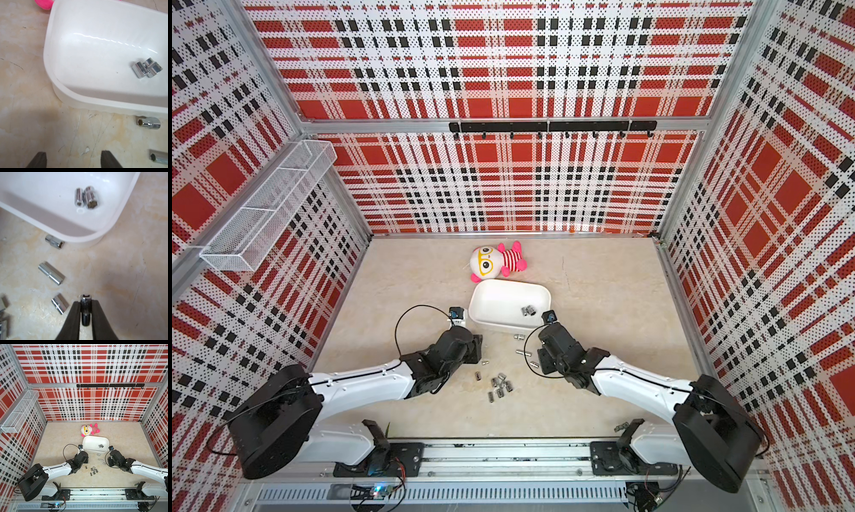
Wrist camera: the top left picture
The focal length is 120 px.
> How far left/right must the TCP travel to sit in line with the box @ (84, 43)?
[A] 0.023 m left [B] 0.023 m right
B
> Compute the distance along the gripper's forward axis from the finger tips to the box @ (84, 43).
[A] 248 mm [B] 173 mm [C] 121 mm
B
